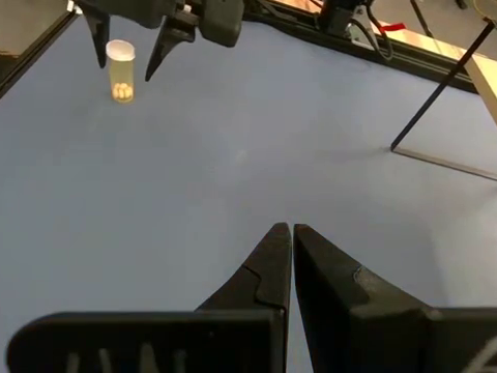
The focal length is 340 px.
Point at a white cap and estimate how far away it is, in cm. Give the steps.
Location: (119, 48)
Opposite edges: (106, 50), (134, 50)
Size in pixels = 134 − 106 = 28 px
Actual size ≈ 2.6 cm
Distance = focal length × actual size ÷ size in pixels = 340 × 2.6 ÷ 28 = 31.6 cm
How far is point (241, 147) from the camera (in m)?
0.378
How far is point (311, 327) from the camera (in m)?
0.085
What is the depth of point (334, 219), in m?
0.352
